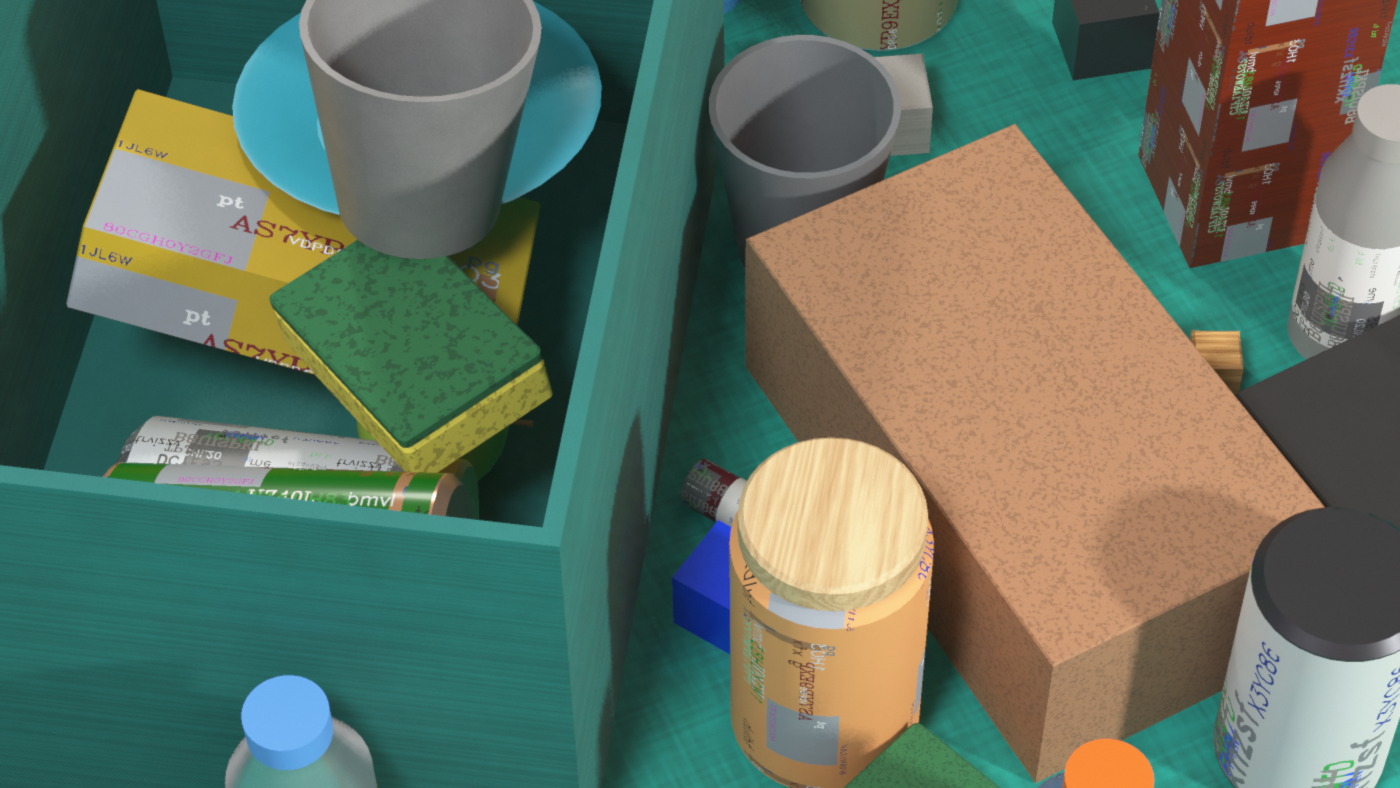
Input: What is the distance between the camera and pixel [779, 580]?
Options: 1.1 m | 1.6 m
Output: 1.1 m
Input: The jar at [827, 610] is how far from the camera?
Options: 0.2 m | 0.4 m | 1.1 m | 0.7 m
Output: 1.1 m
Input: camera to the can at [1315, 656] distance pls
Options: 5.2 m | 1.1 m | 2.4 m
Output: 1.1 m
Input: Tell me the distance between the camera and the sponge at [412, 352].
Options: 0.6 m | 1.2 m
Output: 1.2 m
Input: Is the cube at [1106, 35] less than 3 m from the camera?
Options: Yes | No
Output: Yes
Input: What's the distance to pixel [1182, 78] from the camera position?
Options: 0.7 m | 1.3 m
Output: 1.3 m
